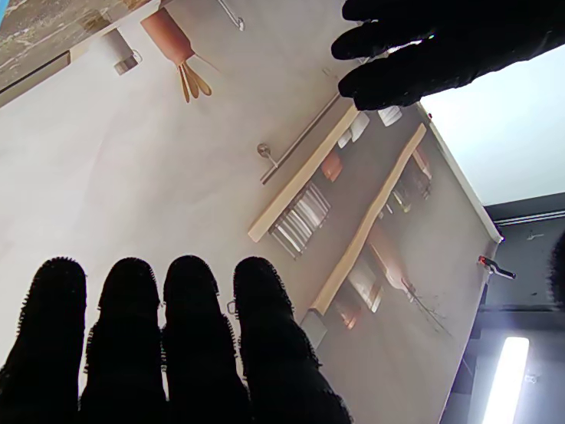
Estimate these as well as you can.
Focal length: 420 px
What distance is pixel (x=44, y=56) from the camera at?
Maybe 488 millimetres.
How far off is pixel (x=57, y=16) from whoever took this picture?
The camera is 409 millimetres from pixel (x=57, y=16).
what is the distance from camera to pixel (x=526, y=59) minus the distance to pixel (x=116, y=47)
Just about -467 millimetres.
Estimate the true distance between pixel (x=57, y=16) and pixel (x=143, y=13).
My estimate is 377 millimetres.
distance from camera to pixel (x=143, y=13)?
Its depth is about 749 millimetres.
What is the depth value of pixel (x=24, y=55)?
The depth is 440 millimetres.
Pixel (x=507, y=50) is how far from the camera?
Roughly 238 millimetres from the viewpoint.
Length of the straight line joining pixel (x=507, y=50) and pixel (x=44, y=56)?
Best guess: 494 millimetres.
